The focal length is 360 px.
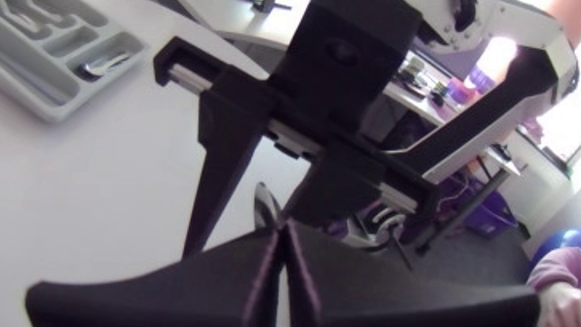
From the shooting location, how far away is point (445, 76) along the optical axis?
2.041 metres

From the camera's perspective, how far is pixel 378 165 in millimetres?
173

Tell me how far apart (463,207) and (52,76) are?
1.979m

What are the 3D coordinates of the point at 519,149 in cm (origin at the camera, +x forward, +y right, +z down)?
(269.8, 198.2, -8.5)

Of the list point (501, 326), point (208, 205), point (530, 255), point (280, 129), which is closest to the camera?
point (501, 326)

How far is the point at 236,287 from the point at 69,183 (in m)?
0.391

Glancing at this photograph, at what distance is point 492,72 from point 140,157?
2.354 m

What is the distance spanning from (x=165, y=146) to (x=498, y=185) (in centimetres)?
178.0

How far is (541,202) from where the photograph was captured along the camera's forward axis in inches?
118.53

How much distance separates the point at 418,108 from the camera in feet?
4.658

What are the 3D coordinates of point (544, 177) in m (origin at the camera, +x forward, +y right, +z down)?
(2.847, 2.422, 0.173)

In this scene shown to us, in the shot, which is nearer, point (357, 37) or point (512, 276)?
point (357, 37)

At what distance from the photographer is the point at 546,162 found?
9.042 feet

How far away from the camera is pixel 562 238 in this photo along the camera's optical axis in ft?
6.679

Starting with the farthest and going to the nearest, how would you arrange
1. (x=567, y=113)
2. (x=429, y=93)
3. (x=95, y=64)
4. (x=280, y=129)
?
(x=567, y=113) > (x=429, y=93) > (x=95, y=64) > (x=280, y=129)

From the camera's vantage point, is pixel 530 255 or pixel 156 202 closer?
pixel 156 202

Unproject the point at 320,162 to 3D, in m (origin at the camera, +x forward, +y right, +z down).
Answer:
(0.162, 0.014, 0.000)

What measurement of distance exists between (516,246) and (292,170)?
3.171 meters

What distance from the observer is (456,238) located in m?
2.349

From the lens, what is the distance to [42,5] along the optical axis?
542 mm

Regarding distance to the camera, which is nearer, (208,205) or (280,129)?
(208,205)

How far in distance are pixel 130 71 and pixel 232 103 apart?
499 millimetres

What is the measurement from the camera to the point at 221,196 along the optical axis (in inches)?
6.04
